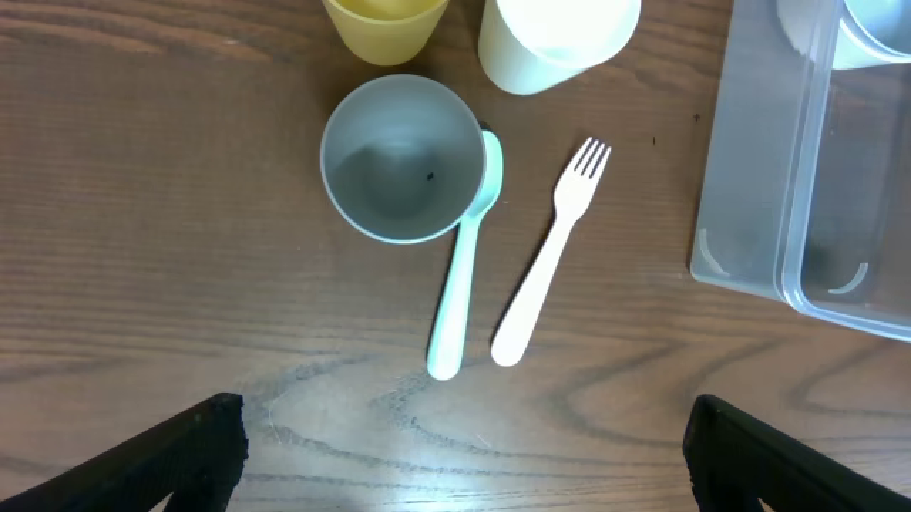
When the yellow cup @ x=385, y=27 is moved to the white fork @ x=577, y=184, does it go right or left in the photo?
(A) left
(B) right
(B)
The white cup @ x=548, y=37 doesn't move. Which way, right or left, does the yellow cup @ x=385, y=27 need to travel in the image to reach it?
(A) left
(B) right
(B)
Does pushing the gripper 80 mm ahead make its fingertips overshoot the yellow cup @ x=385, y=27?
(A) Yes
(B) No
(B)
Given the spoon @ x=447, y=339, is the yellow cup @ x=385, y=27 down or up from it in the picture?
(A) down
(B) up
(B)
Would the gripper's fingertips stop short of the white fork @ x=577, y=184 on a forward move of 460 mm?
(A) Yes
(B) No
(B)
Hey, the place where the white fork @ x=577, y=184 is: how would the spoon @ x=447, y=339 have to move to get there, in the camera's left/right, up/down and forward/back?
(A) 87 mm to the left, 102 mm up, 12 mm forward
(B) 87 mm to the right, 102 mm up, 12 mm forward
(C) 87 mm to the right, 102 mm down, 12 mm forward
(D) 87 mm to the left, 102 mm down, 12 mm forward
(B)
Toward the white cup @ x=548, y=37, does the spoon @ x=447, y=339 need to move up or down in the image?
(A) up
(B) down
(A)
